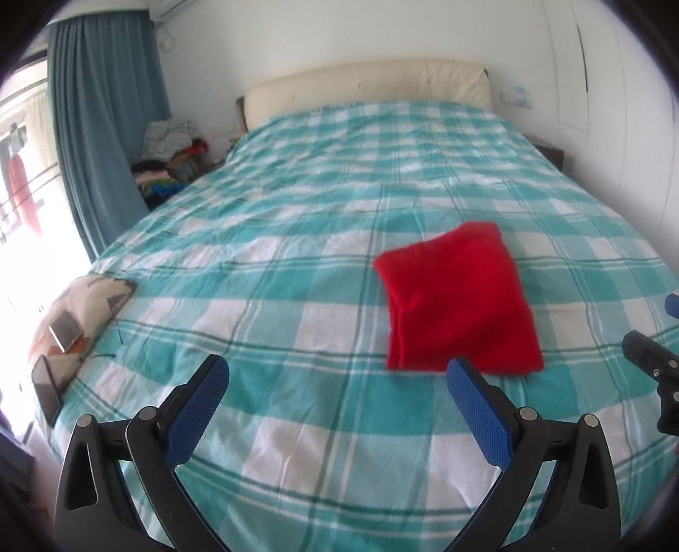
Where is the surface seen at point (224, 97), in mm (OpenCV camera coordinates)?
(-864, -1430, 1523)

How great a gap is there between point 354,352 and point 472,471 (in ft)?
0.613

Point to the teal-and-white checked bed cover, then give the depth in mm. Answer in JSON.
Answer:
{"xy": [297, 272], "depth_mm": 414}

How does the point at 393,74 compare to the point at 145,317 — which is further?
the point at 393,74

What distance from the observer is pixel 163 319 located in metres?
0.389

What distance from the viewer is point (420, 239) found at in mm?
424

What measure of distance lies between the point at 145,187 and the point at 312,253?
179.9cm

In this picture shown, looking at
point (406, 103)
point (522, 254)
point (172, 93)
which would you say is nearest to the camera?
point (522, 254)

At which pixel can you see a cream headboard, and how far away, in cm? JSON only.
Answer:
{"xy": [365, 85], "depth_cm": 121.7}

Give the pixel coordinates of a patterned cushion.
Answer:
(81, 306)

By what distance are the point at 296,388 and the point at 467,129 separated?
54.08 inches

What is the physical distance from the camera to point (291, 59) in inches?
50.58

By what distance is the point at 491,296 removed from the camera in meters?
0.278

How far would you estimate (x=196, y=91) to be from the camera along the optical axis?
1503mm

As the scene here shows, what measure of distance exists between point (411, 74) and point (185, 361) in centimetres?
169.2

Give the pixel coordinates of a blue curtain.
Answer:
(106,128)

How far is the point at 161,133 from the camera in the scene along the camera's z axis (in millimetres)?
1548

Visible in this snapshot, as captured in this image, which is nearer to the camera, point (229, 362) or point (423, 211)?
point (229, 362)

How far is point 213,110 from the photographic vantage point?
1.602 m

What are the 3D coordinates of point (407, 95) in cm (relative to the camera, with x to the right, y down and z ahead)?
(41.2, -107.9, 119.8)

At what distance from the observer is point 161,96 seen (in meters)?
1.479

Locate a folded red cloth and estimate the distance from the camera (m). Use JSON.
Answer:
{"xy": [461, 297], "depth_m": 0.297}
